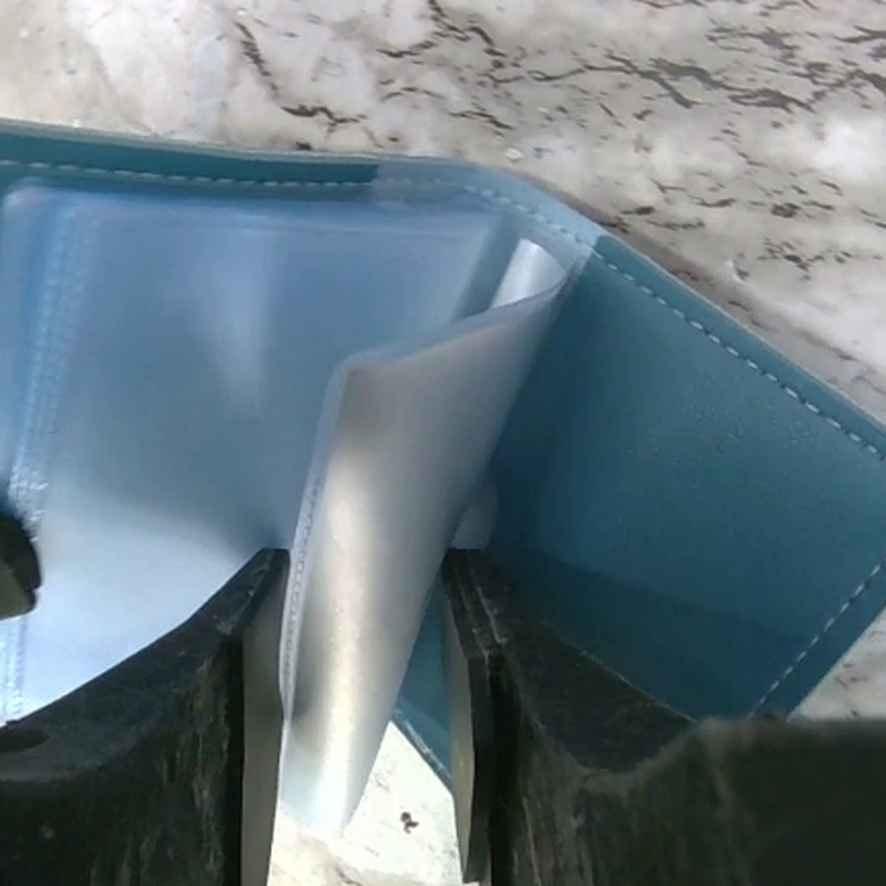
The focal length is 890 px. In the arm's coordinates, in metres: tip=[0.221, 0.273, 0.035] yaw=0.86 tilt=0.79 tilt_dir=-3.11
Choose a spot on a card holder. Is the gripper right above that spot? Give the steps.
Card holder: pixel (163, 294)
Where the gripper would land: (442, 520)
Gap right in the image ≈ -0.013 m
Gap up in the image ≈ 0.048 m
Image right, in the arm's axes = (cos(yaw), sin(yaw)) = (cos(0.86), sin(0.86)) = (0.652, 0.758)
Image up, in the arm's axes = (-sin(yaw), cos(yaw)) = (-0.758, 0.652)
Move = gap right · image right + gap up · image up = -0.013 · (0.652, 0.758) + 0.048 · (-0.758, 0.652) = (-0.045, 0.021) m
Target = tip + move = (0.221, 0.273) + (-0.045, 0.021) = (0.176, 0.294) m
Length of the move = √((-0.045)² + 0.021²) = 0.050 m
Lined up (within 0.02 m)? 0.050 ≥ 0.02, so no
